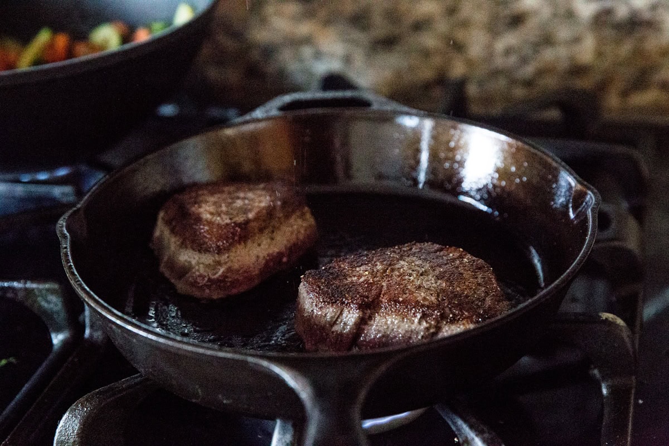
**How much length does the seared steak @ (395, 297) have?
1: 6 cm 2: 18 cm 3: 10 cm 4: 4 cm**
3

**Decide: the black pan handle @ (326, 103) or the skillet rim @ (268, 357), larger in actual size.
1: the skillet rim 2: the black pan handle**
1

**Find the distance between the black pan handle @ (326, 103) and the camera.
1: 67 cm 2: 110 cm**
1

